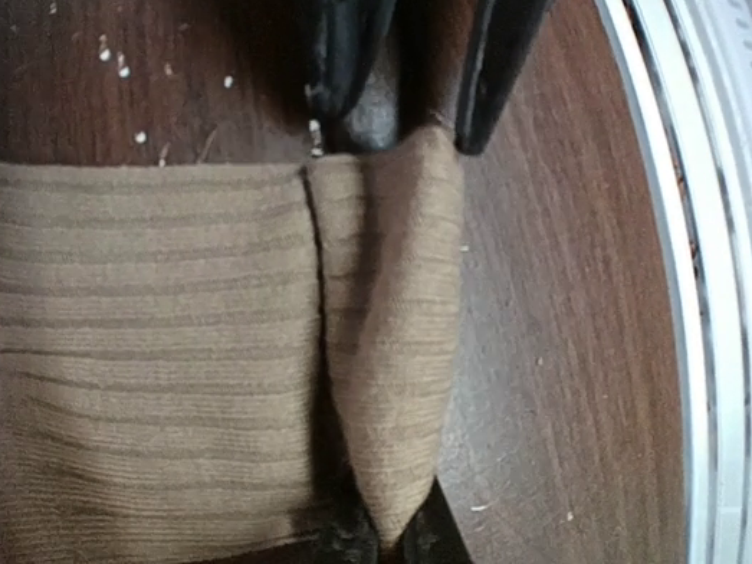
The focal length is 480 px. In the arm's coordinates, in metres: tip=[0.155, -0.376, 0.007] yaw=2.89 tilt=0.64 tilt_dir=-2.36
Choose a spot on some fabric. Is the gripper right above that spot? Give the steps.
Fabric: at (121, 387)
Where the gripper would land: (383, 477)
Offset right in the image ≈ -0.054 m
Offset up in the image ≈ 0.021 m
Image right, in the arm's axes = (cos(yaw), sin(yaw)) = (cos(2.89), sin(2.89)) = (-0.969, 0.249)
Image up, in the arm's axes = (-sin(yaw), cos(yaw)) = (-0.249, -0.969)
Move = offset right × image right + offset up × image up = -0.054 × (-0.969, 0.249) + 0.021 × (-0.249, -0.969) = (0.047, -0.034) m
Goal = tip + move = (0.155, -0.376) + (0.047, -0.034) = (0.202, -0.410) m
Distance to move = √(0.047² + (-0.034)²) = 0.058 m
Lined up (within 0.02 m)? 0.058 ≥ 0.02, so no
